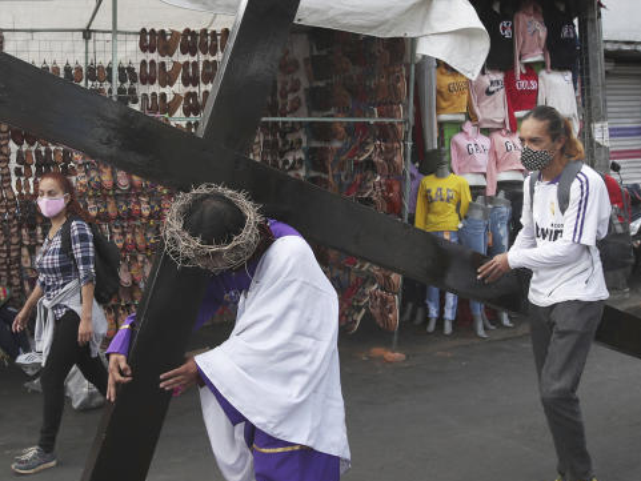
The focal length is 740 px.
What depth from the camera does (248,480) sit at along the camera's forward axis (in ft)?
9.62

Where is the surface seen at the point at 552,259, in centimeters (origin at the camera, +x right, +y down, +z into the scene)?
(100, 8, 325)

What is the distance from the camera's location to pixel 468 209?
290 inches

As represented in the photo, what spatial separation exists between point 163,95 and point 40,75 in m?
4.43

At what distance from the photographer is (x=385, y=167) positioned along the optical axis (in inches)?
262

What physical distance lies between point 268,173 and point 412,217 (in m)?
4.76

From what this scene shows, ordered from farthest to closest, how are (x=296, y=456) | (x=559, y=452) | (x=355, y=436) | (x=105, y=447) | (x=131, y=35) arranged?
1. (x=131, y=35)
2. (x=355, y=436)
3. (x=559, y=452)
4. (x=296, y=456)
5. (x=105, y=447)

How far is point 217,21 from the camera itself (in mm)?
6955

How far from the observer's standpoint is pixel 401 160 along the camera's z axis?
669 cm

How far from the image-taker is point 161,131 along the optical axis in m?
2.15

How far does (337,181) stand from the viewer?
685cm

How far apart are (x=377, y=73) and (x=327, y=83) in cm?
52

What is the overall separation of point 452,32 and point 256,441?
12.8ft

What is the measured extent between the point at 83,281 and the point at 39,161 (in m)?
2.01

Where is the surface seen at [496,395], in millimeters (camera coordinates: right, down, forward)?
(1258, 1107, 5408)

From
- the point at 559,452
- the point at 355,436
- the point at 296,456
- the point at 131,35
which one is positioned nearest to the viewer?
the point at 296,456

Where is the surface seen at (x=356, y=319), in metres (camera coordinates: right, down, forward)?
(0.32, 0.70, 6.66)

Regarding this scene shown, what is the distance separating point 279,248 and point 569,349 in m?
1.47

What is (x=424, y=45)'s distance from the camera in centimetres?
574

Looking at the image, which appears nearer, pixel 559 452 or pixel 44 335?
pixel 559 452

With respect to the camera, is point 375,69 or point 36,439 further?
point 375,69

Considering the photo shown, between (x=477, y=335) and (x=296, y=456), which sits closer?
(x=296, y=456)

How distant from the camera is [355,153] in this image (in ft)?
22.4
